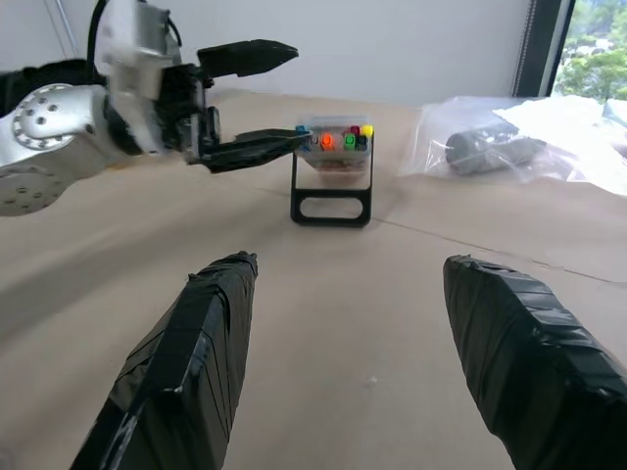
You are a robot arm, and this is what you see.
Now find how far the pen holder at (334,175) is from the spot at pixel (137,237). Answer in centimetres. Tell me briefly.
Close to 21.1cm.
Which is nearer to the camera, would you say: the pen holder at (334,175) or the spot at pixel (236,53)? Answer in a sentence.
It's the spot at pixel (236,53).
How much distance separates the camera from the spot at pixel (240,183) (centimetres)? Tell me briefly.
About 47.6cm.
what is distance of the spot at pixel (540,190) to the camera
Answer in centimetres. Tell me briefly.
Looks like 40.7cm.
